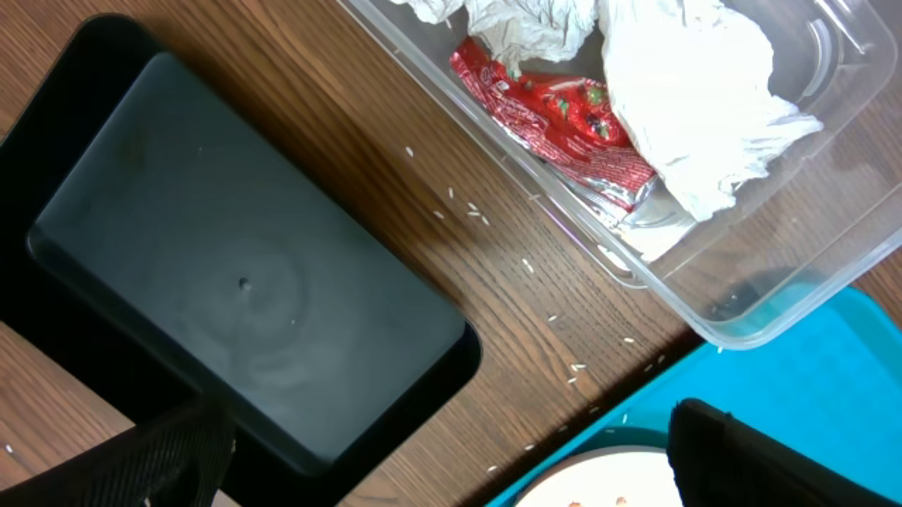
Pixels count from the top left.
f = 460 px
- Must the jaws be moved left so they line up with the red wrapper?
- No
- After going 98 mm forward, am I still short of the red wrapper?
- Yes
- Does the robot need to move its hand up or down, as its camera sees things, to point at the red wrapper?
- Up
